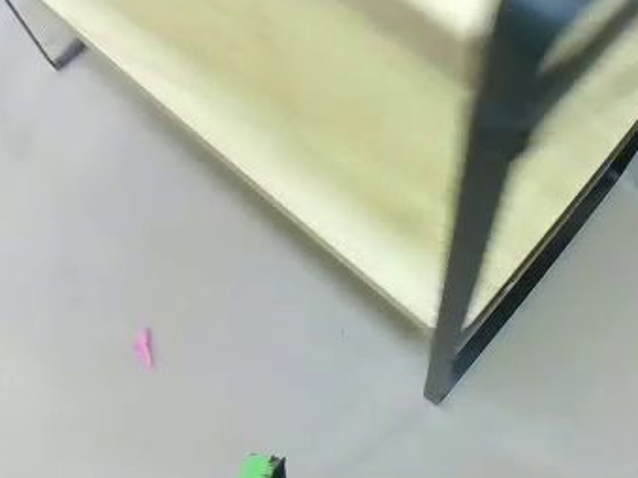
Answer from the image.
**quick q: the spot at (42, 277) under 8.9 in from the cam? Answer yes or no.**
No.

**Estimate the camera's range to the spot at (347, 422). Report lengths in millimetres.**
It's about 411 mm away.

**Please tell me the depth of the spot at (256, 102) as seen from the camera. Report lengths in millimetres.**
Depth: 302 mm.

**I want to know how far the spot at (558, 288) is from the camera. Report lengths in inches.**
16.5 in.

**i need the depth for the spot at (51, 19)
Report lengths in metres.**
It's 0.543 m away.

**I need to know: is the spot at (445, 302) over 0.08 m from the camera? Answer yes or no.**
Yes.

